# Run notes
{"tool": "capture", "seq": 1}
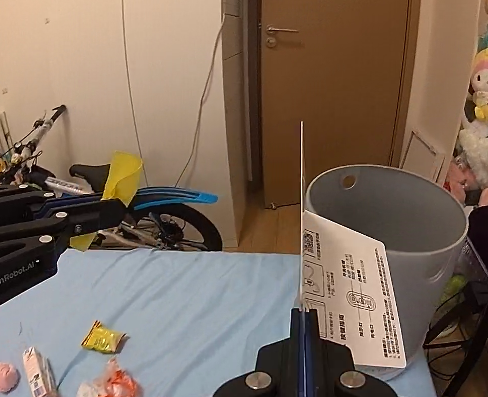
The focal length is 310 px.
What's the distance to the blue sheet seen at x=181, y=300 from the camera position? 62.3 cm
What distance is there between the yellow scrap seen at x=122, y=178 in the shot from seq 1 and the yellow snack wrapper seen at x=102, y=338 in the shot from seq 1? 47.9 cm
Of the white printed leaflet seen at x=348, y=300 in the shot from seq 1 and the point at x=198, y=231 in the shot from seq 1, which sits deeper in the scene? the point at x=198, y=231 in the shot from seq 1
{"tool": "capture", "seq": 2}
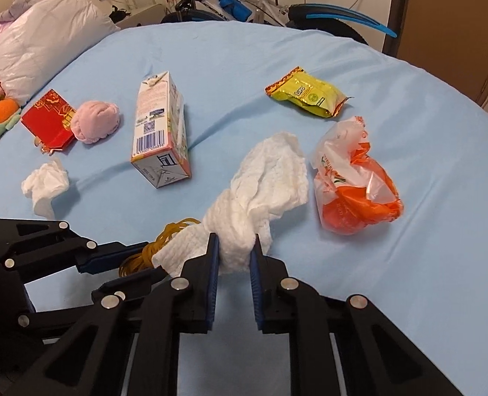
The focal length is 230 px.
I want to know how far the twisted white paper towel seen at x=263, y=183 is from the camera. 14.1 cm
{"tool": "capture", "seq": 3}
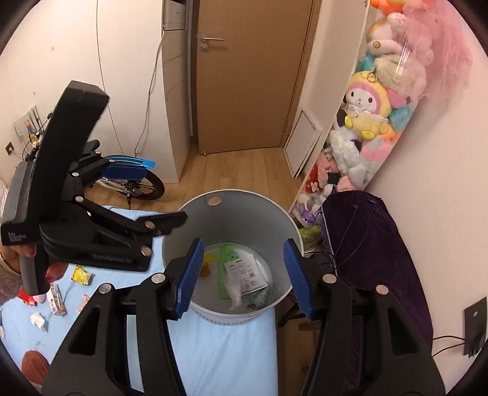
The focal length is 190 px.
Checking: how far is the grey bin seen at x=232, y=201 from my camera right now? 36.2 cm
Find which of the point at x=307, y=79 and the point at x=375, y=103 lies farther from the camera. the point at x=307, y=79
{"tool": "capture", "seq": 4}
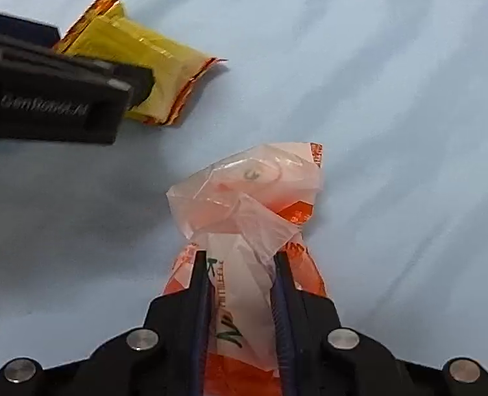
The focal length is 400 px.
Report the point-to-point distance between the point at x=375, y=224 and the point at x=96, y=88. 12.6 cm
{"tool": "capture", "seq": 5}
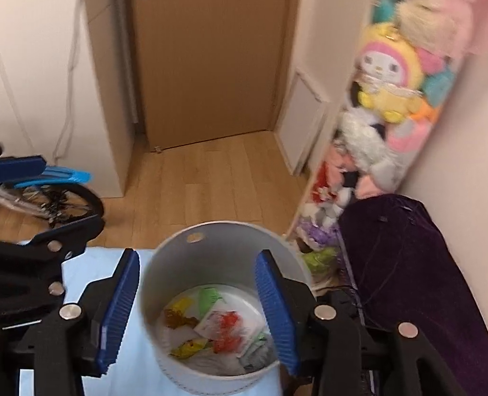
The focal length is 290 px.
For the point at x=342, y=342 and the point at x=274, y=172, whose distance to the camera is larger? the point at x=274, y=172
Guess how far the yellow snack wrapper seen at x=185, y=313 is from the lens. 56.9 cm
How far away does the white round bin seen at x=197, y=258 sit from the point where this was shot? 47.7 cm
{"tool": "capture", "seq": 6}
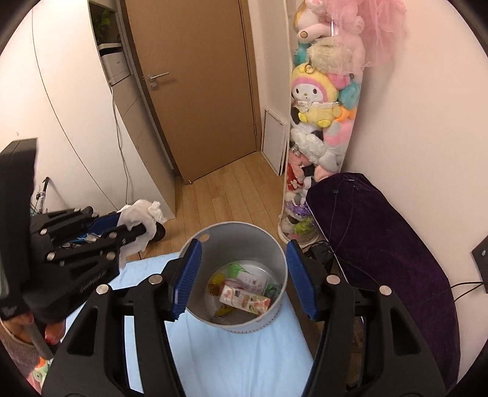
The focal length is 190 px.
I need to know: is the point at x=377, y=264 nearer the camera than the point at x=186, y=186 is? yes
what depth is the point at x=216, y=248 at 47.1 cm
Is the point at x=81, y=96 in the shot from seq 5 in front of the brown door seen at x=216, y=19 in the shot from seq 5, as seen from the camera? yes
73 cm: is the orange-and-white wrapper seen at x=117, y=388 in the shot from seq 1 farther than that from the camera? no
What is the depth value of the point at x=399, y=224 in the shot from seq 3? 50.2 cm
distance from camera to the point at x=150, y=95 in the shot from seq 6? 100.9 cm
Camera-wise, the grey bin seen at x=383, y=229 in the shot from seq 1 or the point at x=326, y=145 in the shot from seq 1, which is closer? the grey bin seen at x=383, y=229 in the shot from seq 1
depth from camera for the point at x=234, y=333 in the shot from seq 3 40.1 cm
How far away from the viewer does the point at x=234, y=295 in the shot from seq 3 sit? 45.0 cm
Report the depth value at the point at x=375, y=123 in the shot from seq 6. 50.5 cm
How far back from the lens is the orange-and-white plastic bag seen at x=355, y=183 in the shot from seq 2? 12.5 cm
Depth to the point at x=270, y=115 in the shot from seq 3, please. 148.1 cm
